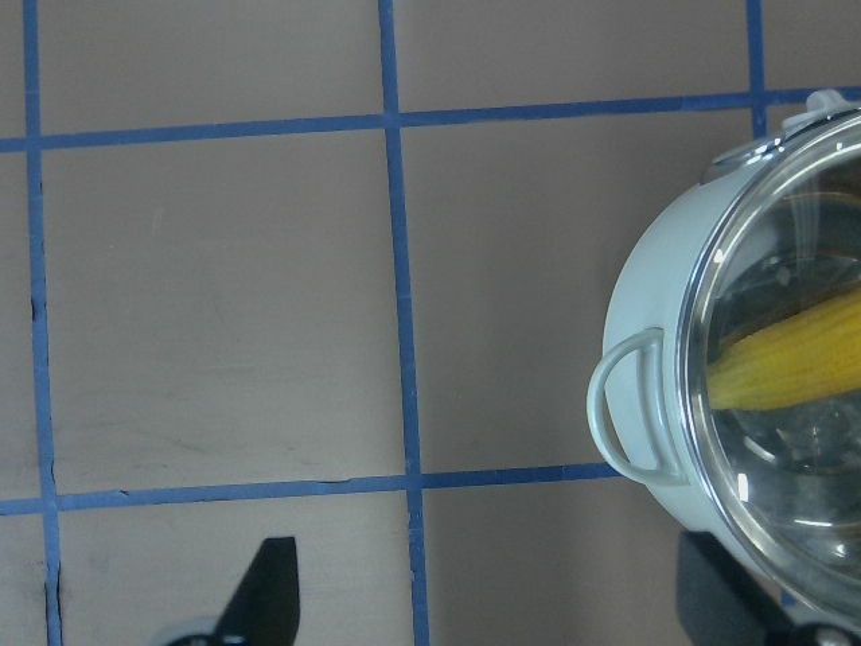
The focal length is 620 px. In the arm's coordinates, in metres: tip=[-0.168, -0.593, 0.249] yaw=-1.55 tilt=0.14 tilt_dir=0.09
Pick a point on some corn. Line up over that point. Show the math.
Corn: pixel (794, 364)
Spot straight below the gripper: (457, 426)
Error right in the image ≈ 0.171 m
Error up in the image ≈ 0.040 m
Image right, in the arm's axes = (cos(yaw), sin(yaw)) = (cos(-1.55), sin(-1.55)) = (0.021, -1.000)
Image up, in the arm's axes = (-sin(yaw), cos(yaw)) = (1.000, 0.021)
Move = error right × image right + error up × image up = 0.171 × (0.021, -1.000) + 0.040 × (1.000, 0.021) = (0.044, -0.170) m
Goal = tip + move = (-0.168, -0.593) + (0.044, -0.170) = (-0.124, -0.763) m
Distance to move = √(0.044² + (-0.170)²) = 0.176 m
Lined up before the move (within 0.02 m)? 0.176 ≥ 0.02, so no
